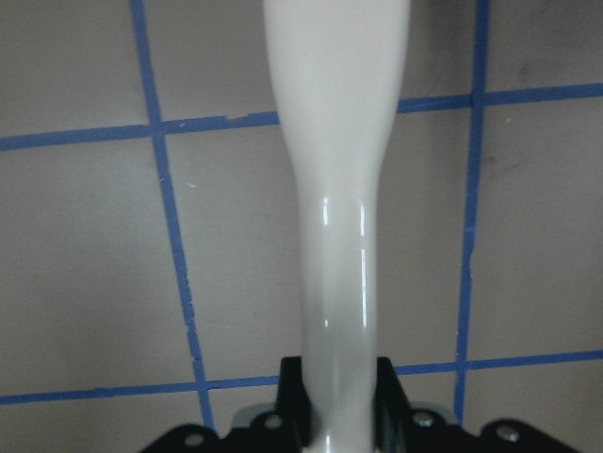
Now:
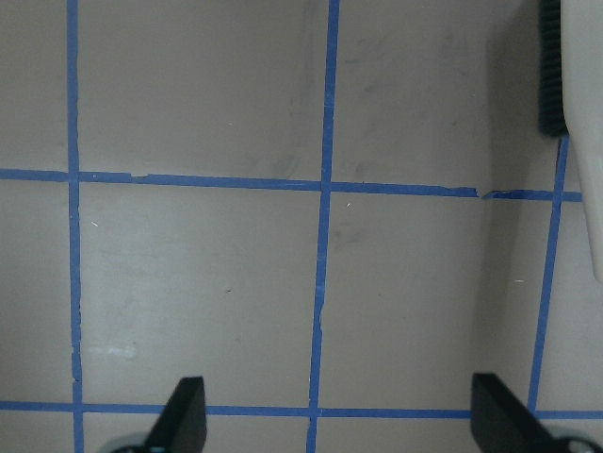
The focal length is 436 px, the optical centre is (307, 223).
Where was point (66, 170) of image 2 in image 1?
[146, 122]
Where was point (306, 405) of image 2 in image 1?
[453, 359]
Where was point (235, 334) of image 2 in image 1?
hidden
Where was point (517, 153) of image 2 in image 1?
out of view
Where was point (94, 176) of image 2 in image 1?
[182, 125]
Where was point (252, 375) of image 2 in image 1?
[392, 334]
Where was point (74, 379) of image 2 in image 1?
[194, 358]
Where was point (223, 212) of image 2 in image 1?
hidden
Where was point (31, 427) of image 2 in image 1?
[156, 409]
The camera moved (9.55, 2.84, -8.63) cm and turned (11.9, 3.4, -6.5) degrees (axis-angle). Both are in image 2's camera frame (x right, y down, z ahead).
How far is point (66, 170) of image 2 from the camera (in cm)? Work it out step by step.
In image 1: (146, 122)
Lens distortion: small
Without the rotation = (146, 122) rotated by (-11.9, -3.4, 6.5) degrees = (129, 194)
Disparity in x = 129 - 66 = 63 px
Pixels from centre = 129 - 307 = -178 px
Depth = (focal length × move right - pixels from centre × move ahead) / disparity = (436 × 9.55 - (-178) × (-8.63)) / 63 = (4163.8 - 1536.14) / 63 = 2627.66 / 63 = 41.7 cm
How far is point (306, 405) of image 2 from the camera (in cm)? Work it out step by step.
In image 1: (453, 359)
Lens distortion: small
Without the rotation = (453, 359) rotated by (-11.9, -3.4, 6.5) degrees = (414, 479)
Disparity in x = 414 - 306 = 108 px
Pixels from centre = 414 - 307 = 107 px
Depth = (focal length × move right - pixels from centre × move ahead) / disparity = (436 × 9.55 - 107 × (-8.63)) / 108 = (4163.8 - (-923.41)) / 108 = 5087.21 / 108 = 47.1 cm
